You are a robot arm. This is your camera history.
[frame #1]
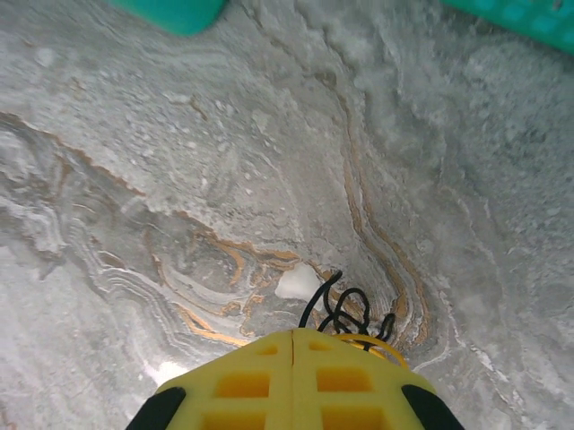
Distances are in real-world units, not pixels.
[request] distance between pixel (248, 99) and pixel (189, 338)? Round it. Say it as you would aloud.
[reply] eleven centimetres
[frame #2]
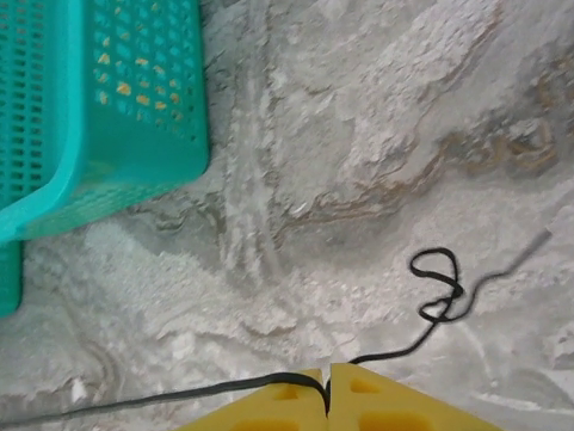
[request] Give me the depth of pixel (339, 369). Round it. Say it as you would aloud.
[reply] nine centimetres
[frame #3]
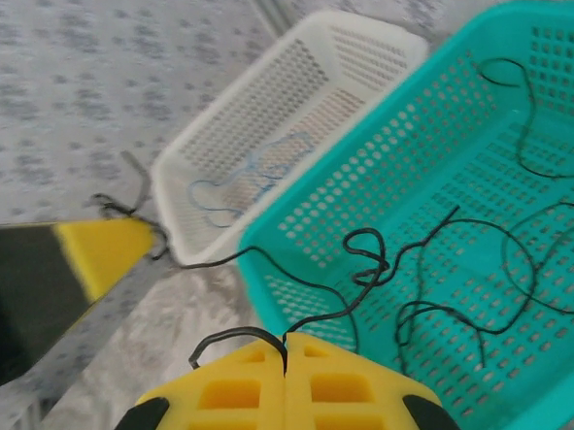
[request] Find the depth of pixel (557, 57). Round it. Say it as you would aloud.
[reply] thirty-three centimetres
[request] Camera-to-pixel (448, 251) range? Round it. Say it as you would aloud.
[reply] thirty-six centimetres
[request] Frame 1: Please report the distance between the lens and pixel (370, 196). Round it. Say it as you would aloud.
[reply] fifteen centimetres
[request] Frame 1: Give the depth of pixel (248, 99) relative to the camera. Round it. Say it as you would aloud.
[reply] sixteen centimetres
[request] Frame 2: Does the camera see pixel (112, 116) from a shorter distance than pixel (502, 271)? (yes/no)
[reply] no
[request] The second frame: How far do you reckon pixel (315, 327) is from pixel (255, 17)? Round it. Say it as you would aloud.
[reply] nineteen centimetres
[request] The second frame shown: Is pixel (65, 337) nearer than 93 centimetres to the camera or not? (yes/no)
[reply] yes
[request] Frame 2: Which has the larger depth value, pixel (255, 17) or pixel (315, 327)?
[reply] pixel (255, 17)
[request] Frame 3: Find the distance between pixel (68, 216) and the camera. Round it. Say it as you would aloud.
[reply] fifty-four centimetres
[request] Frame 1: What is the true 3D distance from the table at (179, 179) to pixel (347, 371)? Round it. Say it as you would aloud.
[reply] twelve centimetres
